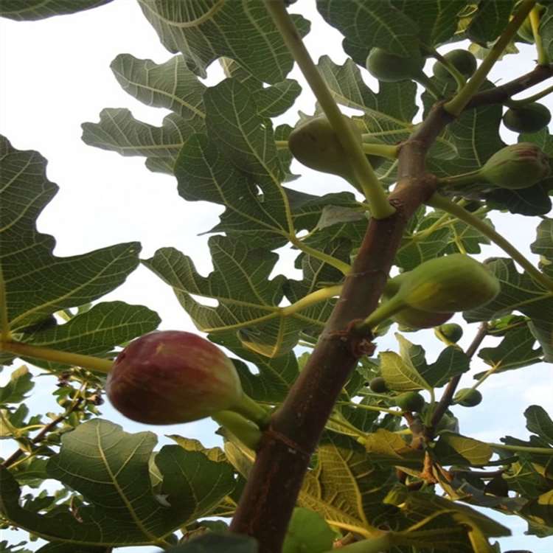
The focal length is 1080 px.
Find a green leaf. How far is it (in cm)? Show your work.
Location: (97, 329)
Endpoints: (23, 356), (156, 313)
Apparent size = sqrt((156 - 23)**2 + (356 - 313)**2) = 140 px
Real size ~ 7.4 cm
Distance = focal length * real size / apparent size = 1080 * 7.4 / 140 = 57.1 cm
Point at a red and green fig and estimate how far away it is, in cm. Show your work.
Location: (176, 380)
Endpoints: (110, 371), (266, 413)
Apparent size = sqrt((266 - 110)**2 + (413 - 371)**2) = 162 px
Real size ~ 6.6 cm
Distance = focal length * real size / apparent size = 1080 * 6.6 / 162 = 44.0 cm
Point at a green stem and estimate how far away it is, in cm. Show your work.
Location: (312, 299)
Endpoints: (281, 312), (341, 286)
Apparent size = sqrt((341 - 281)**2 + (312 - 286)**2) = 65 px
Real size ~ 3.4 cm
Distance = focal length * real size / apparent size = 1080 * 3.4 / 65 = 56.5 cm
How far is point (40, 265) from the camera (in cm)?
54.3
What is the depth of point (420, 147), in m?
0.559
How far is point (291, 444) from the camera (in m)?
0.434
